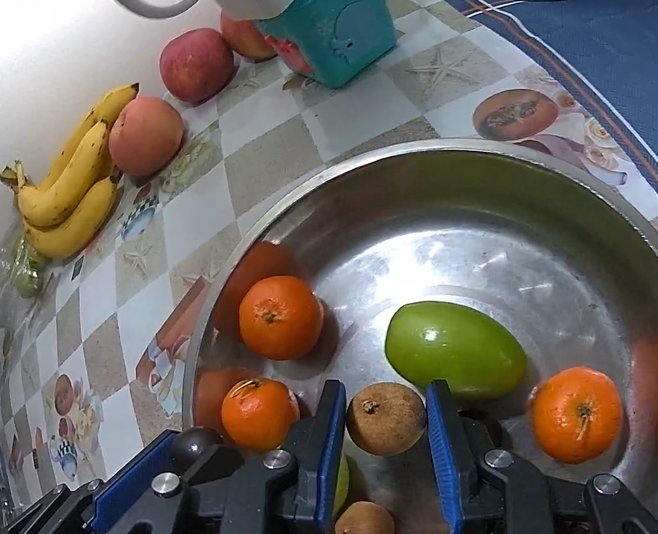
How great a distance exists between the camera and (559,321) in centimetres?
13.4

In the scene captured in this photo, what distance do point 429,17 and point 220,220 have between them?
0.23 meters

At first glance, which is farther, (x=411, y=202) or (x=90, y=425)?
(x=90, y=425)

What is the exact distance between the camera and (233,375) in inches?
7.00

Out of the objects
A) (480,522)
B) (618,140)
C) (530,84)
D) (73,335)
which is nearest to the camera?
(480,522)

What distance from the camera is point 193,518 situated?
63 millimetres

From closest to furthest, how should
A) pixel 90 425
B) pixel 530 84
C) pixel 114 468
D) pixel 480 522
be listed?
pixel 480 522 < pixel 530 84 < pixel 114 468 < pixel 90 425

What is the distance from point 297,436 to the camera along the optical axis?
0.301 ft

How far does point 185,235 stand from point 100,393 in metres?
0.15

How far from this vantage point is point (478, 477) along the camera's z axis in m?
0.07

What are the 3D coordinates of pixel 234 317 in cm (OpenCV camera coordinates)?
(-4.8, 2.5, 18.0)

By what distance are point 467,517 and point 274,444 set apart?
10.6 centimetres

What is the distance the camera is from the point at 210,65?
286mm

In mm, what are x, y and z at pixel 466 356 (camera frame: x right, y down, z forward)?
(48, 32, 120)

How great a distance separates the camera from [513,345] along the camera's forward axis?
119mm

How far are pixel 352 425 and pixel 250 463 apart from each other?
0.04 meters

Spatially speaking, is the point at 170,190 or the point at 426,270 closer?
the point at 426,270

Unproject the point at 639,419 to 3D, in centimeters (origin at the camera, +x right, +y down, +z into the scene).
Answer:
(12.7, 6.1, 9.9)

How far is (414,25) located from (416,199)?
0.18 m

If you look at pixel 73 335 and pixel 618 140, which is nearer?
pixel 618 140

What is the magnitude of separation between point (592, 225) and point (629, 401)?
78 millimetres

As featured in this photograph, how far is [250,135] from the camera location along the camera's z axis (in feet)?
0.85

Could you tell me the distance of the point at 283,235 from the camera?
7.09 inches
